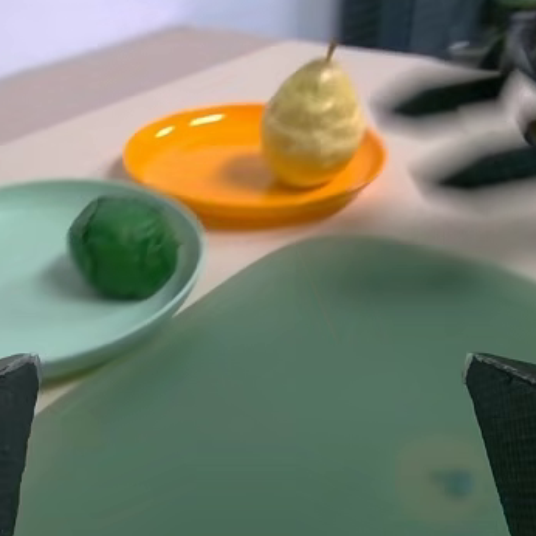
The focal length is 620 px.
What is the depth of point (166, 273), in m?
0.335
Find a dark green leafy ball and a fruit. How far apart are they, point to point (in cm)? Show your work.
Dark green leafy ball: at (123, 240), depth ≈ 31.8 cm
Fruit: at (312, 121), depth ≈ 40.5 cm
Difference in the image plane ≈ 14.6 cm
Depth difference = 40.5 - 31.8 = 8.7 cm
Total distance = sqrt(difference in the image plane^2 + depth difference^2) = sqrt(14.6^2 + 8.7^2) = 17.0 cm
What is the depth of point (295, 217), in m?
0.404
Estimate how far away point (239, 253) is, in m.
0.379
